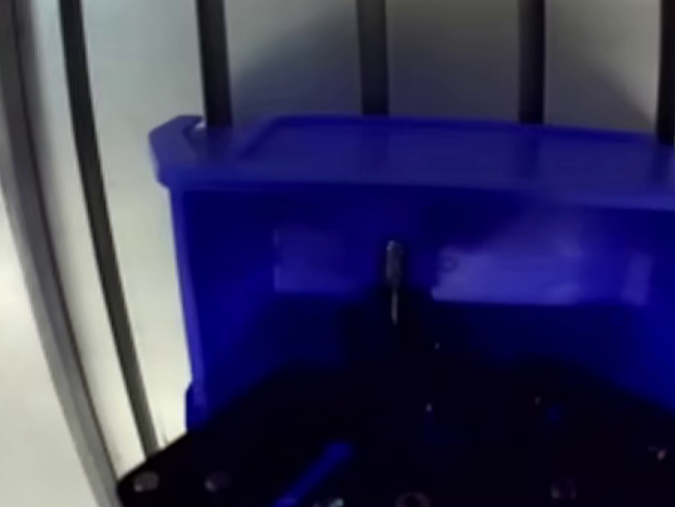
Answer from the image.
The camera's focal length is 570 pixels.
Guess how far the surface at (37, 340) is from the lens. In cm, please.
20.5 cm.

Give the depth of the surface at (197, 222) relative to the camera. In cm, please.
15.3 cm.

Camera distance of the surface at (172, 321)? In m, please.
0.209 m.

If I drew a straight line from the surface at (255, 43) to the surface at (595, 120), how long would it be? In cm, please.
11.1 cm.

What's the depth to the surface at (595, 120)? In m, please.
0.169 m.

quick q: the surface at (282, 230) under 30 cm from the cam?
Yes.

